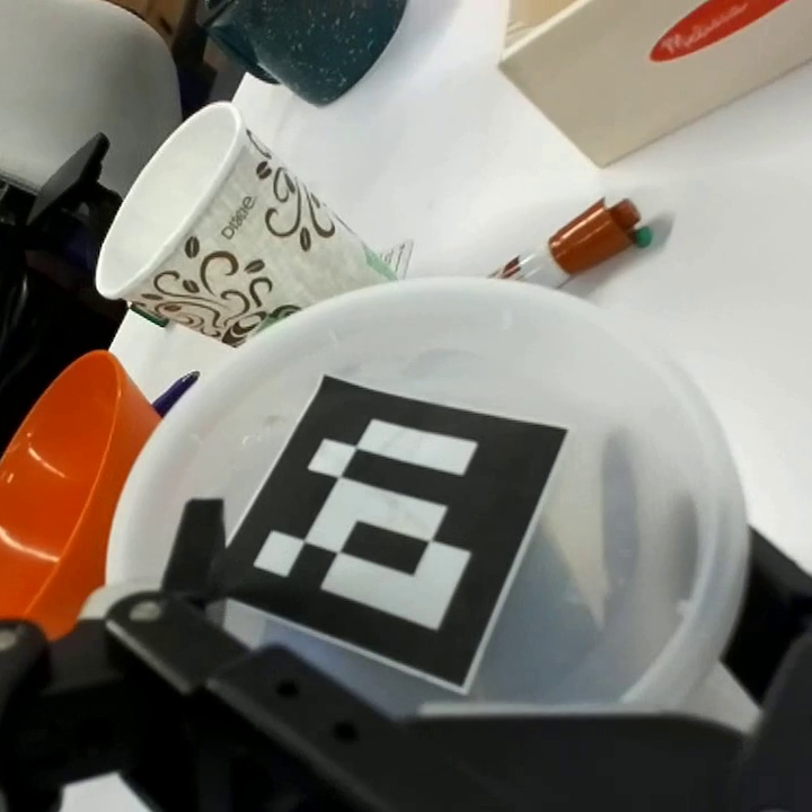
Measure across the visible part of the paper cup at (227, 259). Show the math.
True size ≈ 7.6 cm
Opposite edges: (167, 318), (304, 185)
Size in the image = √((304 − 167)² + (318 − 185)²) = 191 px
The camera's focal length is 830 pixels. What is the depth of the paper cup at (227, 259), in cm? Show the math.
Distance from the camera = focal length × true size ÷ size in the image = 830 × 7.6 ÷ 191 = 33.0 cm
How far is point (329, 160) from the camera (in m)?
0.503
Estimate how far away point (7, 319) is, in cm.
172.6
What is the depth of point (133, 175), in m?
1.551
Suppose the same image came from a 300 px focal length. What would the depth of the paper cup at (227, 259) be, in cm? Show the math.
Distance from the camera = focal length × true size ÷ size in the image = 300 × 7.6 ÷ 191 = 11.9 cm
